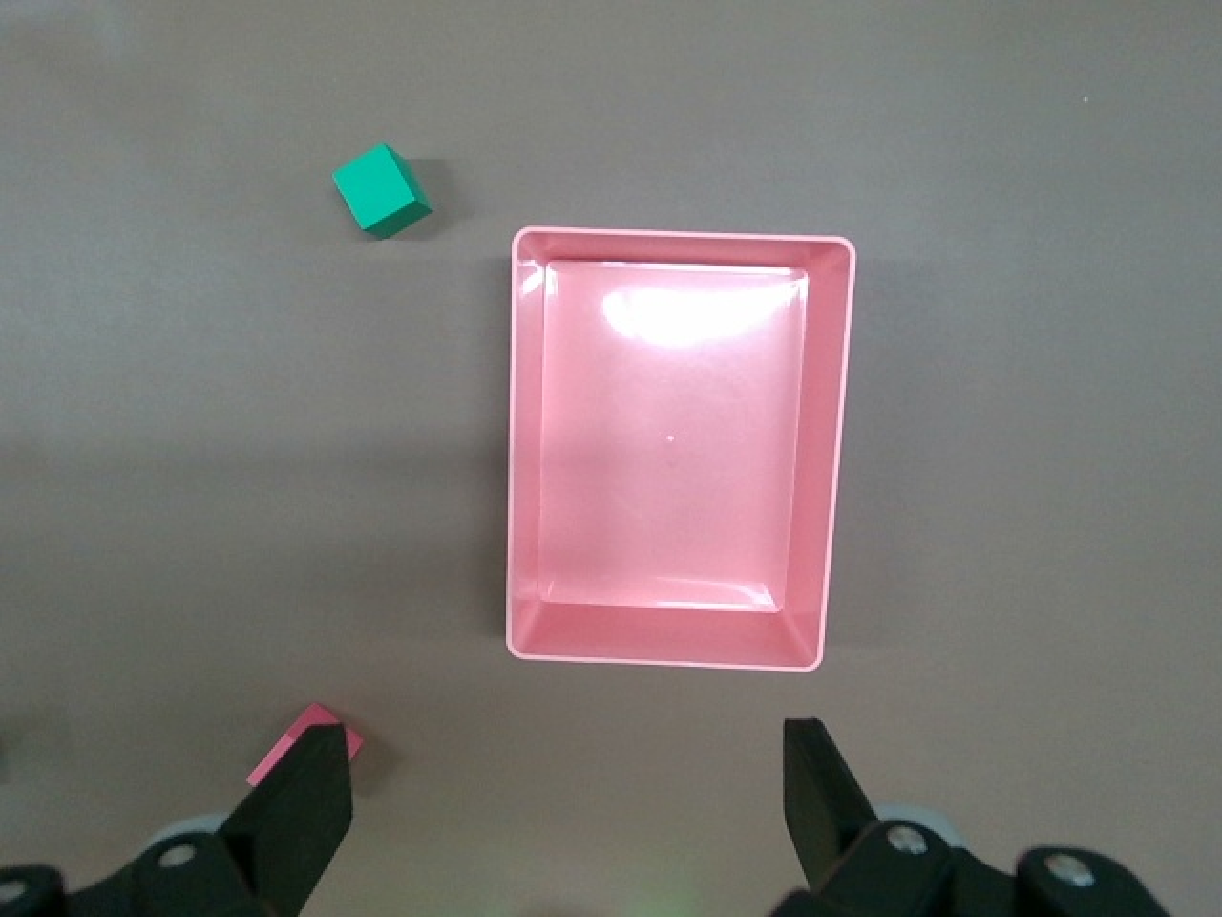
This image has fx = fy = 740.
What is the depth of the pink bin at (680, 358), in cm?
56.3
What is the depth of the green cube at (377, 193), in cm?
56.3
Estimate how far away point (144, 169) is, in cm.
61.4
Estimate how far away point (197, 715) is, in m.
0.694
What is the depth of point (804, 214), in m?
0.600
